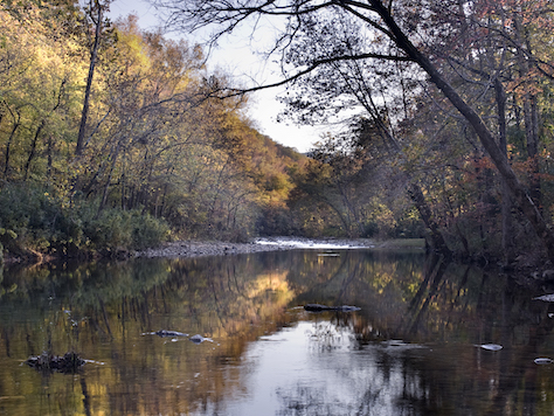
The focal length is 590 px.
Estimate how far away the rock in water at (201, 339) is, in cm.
735.2
